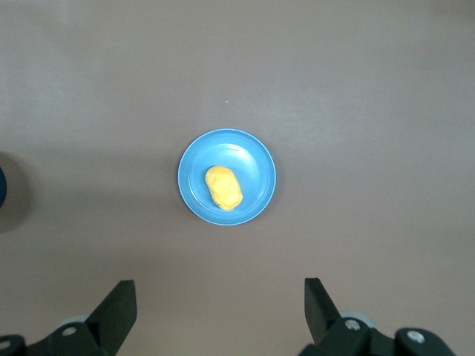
The approach-axis offset between the TCP and the yellow potato is 392 mm.
The up/down move of the end effector in its own frame that lines it up with the yellow potato is 10 mm up.
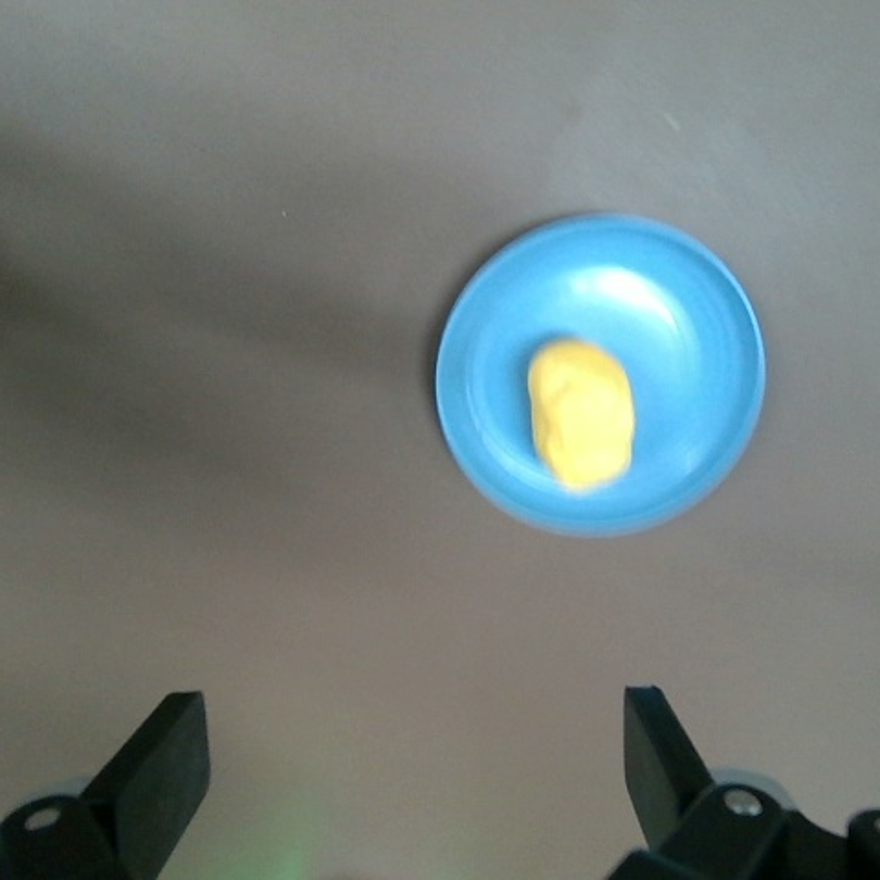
The approach-axis offset between the TCP and the yellow potato is 248 mm.
The up/down move of the end effector in its own frame that lines it up with the yellow potato is 64 mm up.
